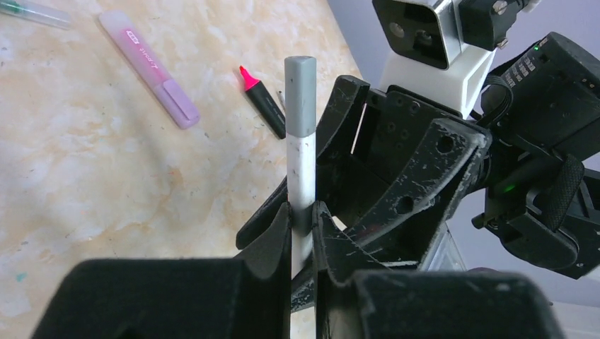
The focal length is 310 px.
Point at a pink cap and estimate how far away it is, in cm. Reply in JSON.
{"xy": [173, 99], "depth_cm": 28.2}
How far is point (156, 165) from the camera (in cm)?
27.2
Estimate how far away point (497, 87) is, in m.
0.192
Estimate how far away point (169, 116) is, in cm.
29.3
